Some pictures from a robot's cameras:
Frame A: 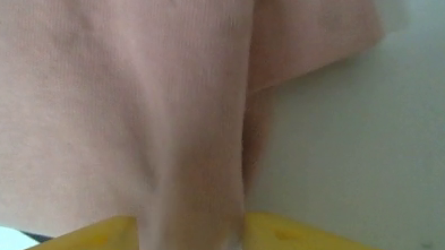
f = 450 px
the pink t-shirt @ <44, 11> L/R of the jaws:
Left
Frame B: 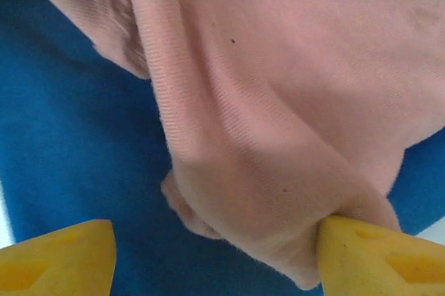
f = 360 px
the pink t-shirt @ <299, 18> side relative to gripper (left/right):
Right
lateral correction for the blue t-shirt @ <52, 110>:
Left
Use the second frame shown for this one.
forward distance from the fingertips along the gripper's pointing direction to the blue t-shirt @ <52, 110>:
5.4 cm
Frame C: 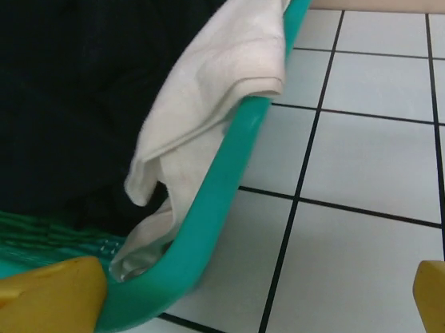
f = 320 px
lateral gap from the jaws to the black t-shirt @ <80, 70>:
Left by 10.8 cm
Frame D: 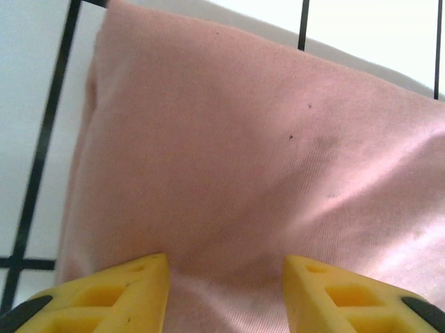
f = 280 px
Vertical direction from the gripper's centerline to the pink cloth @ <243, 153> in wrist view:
Up
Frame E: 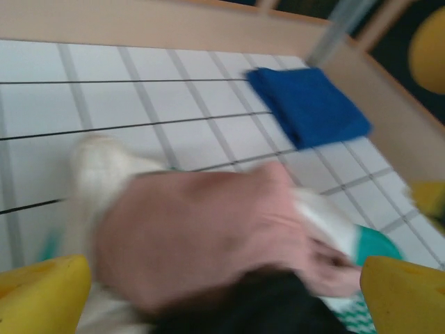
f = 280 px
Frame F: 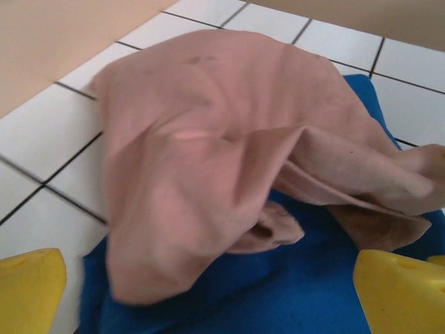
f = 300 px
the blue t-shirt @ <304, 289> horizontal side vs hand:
Right
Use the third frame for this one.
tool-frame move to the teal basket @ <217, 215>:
Left by 1.4 cm, up by 0.6 cm, forward by 2.1 cm
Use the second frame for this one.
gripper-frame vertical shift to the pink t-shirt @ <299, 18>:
Up by 4.2 cm
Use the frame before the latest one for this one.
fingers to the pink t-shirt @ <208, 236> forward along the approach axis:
7.5 cm
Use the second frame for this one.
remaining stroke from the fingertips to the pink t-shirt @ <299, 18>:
6.2 cm
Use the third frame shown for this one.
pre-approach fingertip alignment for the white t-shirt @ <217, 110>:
Left by 1.9 cm, up by 2.9 cm
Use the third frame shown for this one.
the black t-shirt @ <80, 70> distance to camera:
19.0 cm
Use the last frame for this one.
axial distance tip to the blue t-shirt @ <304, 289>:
4.6 cm
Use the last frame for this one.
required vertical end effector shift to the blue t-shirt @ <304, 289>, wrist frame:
Down by 6.8 cm
